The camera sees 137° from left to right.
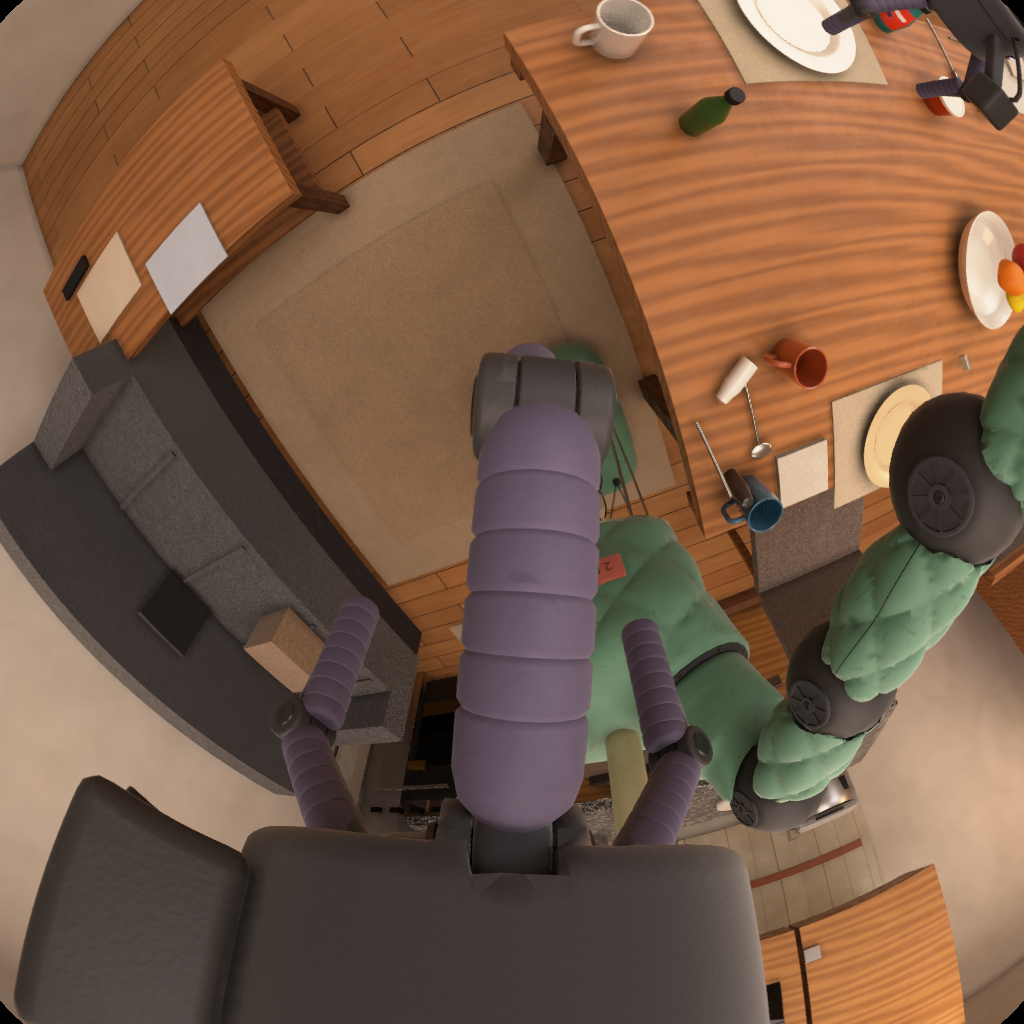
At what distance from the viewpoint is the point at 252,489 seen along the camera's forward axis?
1.33 meters

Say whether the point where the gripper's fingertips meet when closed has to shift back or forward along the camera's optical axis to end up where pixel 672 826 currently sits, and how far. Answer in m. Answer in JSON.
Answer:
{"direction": "back", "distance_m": 0.054}

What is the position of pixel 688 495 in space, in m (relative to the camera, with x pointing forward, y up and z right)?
(0.911, 0.037, 0.400)

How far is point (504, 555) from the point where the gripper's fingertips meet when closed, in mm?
91

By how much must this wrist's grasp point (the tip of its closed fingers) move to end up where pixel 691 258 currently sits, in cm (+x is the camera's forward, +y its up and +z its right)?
(42.8, 42.0, 28.9)

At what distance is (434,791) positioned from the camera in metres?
1.71

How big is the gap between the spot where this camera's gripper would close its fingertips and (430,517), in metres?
1.63

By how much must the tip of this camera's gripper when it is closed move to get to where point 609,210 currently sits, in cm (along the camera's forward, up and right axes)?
(39.7, 47.4, 15.0)

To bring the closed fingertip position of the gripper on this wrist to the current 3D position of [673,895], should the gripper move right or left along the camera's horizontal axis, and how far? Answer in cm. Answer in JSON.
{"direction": "right", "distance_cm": 1.7}

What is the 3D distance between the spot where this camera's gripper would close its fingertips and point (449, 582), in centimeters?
186.8

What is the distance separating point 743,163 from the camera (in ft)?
1.49

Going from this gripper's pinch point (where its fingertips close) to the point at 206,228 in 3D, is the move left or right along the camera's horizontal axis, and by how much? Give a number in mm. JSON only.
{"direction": "left", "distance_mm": 762}

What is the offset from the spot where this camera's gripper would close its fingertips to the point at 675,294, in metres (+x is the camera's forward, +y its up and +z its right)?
(0.465, 0.366, 0.266)

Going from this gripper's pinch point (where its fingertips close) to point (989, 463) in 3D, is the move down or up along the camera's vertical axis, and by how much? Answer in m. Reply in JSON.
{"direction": "up", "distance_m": 0.037}

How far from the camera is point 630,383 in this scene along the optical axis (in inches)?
55.10

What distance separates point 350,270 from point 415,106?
0.61 meters

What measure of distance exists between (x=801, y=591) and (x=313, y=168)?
2.23 meters

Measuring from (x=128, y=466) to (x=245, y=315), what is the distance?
70.2cm

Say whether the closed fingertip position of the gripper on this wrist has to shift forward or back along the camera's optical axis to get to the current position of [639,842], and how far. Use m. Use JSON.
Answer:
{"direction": "back", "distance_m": 0.059}

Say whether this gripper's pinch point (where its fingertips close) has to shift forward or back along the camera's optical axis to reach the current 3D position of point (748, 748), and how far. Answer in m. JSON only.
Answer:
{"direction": "forward", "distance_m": 0.237}
